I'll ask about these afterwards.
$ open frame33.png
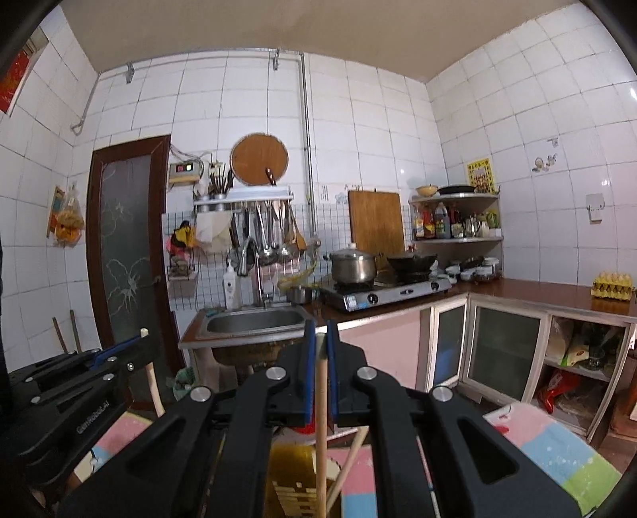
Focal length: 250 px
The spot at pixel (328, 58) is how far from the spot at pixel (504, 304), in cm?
223 cm
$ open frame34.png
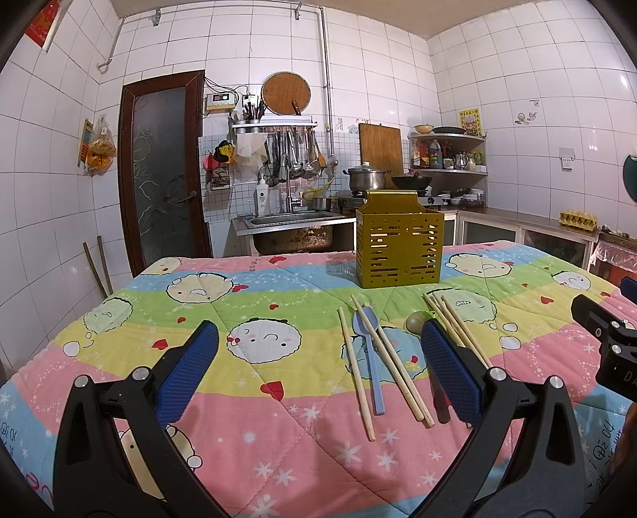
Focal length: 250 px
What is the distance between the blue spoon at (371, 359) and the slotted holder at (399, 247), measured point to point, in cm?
22 cm
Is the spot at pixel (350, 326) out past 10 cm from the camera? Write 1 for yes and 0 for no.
1
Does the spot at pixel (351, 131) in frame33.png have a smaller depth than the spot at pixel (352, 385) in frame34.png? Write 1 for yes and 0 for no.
0
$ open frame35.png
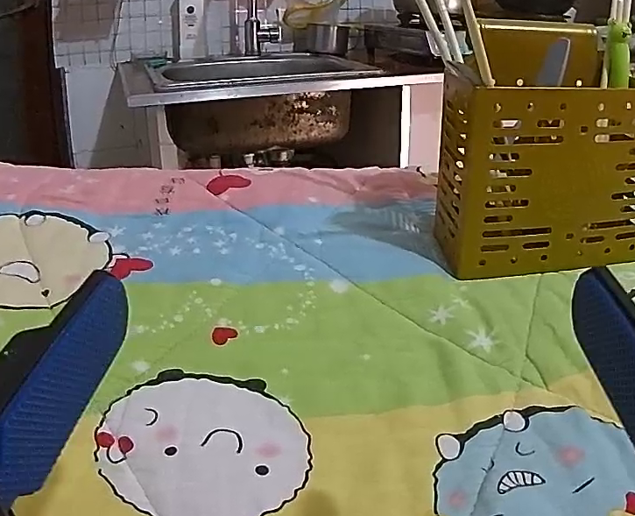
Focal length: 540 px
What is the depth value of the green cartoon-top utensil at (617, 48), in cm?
34 cm
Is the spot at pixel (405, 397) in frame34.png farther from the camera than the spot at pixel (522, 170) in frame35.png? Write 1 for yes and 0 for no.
0
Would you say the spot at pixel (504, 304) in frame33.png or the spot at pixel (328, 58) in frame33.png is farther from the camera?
the spot at pixel (328, 58) in frame33.png
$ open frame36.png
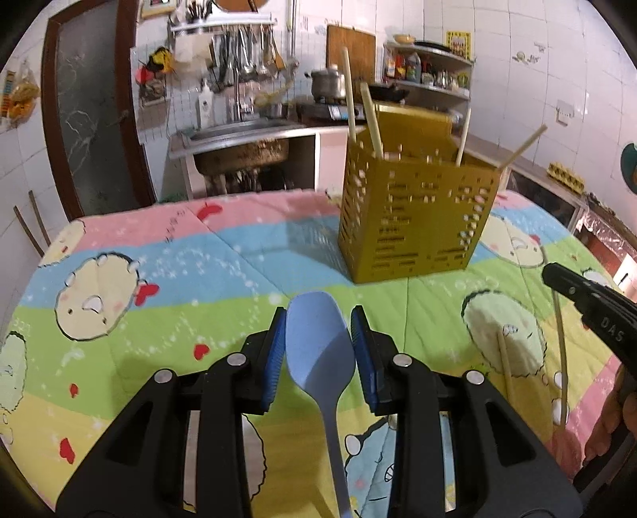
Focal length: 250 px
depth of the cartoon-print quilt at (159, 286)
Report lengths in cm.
22 cm
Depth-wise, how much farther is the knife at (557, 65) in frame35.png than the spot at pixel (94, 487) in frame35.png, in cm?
14 cm
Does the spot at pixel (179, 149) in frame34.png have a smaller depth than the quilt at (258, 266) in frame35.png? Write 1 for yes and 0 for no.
0
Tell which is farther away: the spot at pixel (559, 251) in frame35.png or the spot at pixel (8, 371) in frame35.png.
the spot at pixel (559, 251) in frame35.png
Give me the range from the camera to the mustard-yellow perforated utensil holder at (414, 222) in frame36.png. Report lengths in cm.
21 cm
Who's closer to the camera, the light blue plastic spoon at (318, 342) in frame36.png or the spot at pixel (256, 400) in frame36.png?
the spot at pixel (256, 400) in frame36.png
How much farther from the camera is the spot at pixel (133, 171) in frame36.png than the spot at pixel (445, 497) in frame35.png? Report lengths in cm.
87 cm
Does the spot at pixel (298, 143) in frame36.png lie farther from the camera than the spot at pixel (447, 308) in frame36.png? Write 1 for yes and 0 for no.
1
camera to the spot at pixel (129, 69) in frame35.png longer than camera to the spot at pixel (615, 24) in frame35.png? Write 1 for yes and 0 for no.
1
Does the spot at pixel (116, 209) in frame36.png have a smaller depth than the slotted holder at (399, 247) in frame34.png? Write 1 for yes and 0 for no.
0
